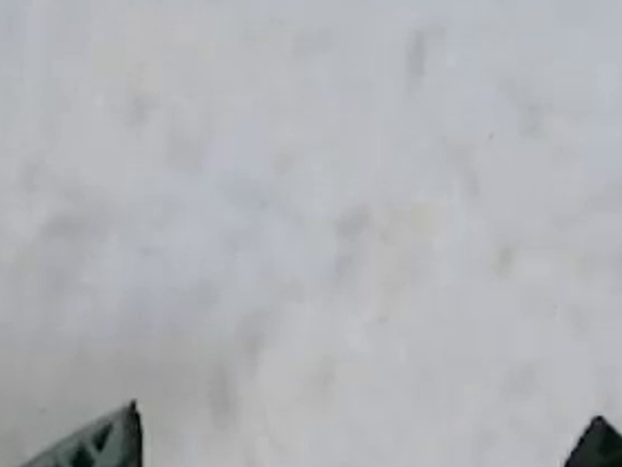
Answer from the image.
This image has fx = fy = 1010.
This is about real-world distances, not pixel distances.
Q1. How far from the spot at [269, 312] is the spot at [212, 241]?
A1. 18 mm

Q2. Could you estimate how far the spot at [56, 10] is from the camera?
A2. 210 mm

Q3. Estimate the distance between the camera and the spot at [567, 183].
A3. 207 mm

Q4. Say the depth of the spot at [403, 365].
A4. 190 mm

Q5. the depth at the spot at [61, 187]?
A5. 196 mm

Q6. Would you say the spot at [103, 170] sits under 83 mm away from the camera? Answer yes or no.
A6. no

